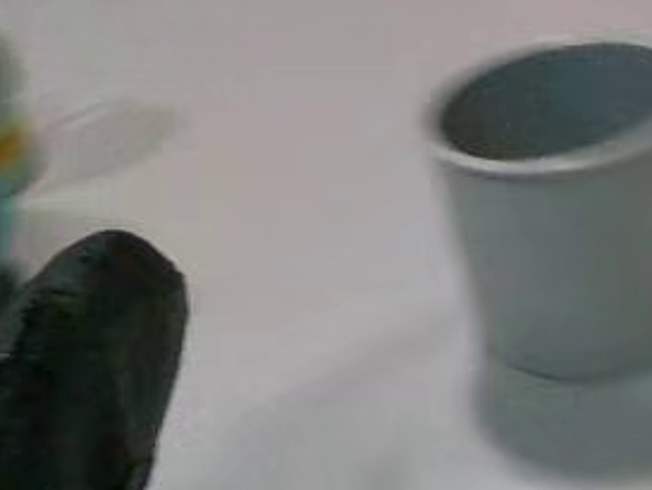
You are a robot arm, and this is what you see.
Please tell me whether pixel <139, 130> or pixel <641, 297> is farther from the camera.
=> pixel <139, 130>
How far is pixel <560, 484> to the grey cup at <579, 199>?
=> ~0.078 m
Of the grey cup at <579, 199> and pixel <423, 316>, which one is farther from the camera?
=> pixel <423, 316>
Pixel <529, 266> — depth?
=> ~0.266 m
